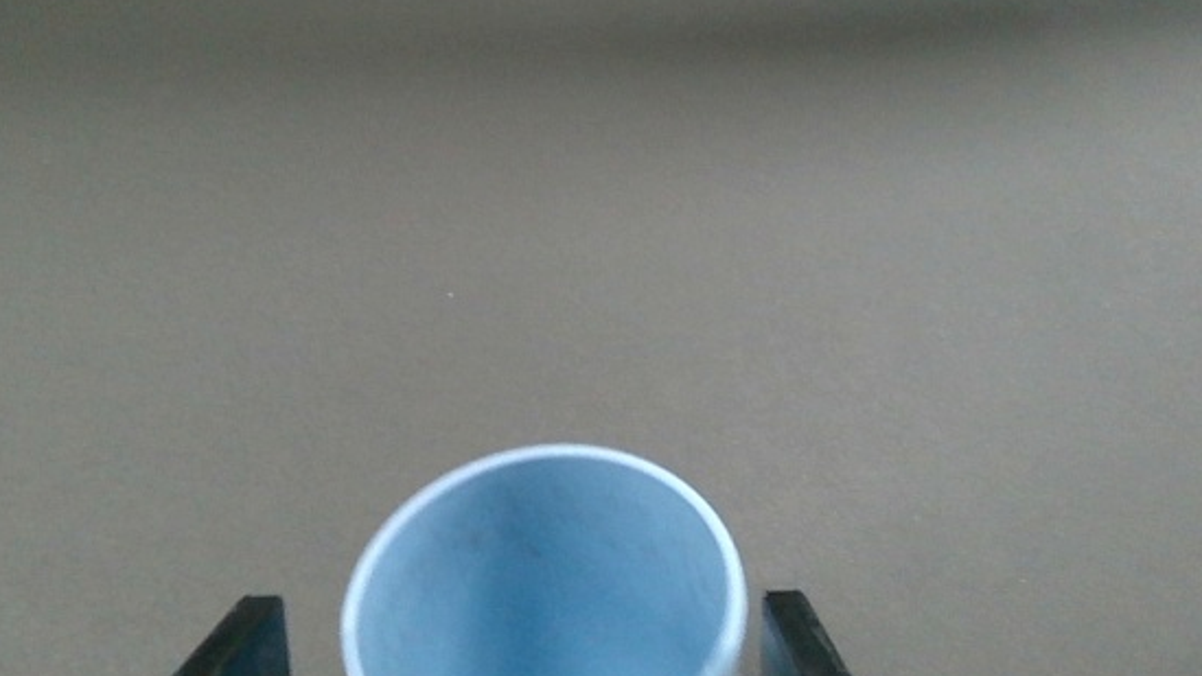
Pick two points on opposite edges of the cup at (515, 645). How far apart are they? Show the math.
Real size ≈ 7.6 cm
Edge pixels: (342, 645), (741, 645)
Size in the image = 741 − 342 = 399 px
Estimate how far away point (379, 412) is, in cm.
29.1
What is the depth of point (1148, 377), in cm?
36.8
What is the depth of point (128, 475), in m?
0.264
